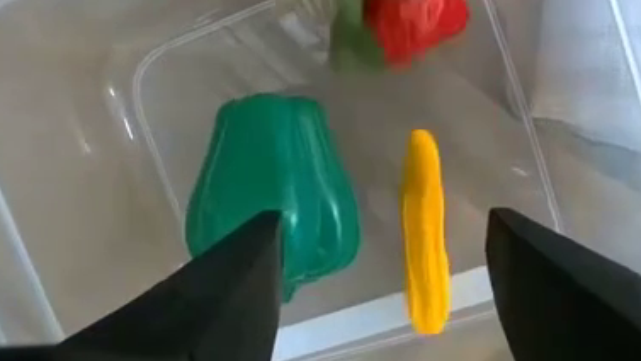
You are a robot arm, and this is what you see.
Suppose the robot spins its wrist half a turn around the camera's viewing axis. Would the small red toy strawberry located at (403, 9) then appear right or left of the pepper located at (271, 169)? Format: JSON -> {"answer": "left"}
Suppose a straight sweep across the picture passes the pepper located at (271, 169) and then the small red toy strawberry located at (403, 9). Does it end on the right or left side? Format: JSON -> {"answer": "right"}
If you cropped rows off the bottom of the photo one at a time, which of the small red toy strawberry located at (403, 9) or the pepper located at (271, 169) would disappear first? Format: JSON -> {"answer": "the pepper"}
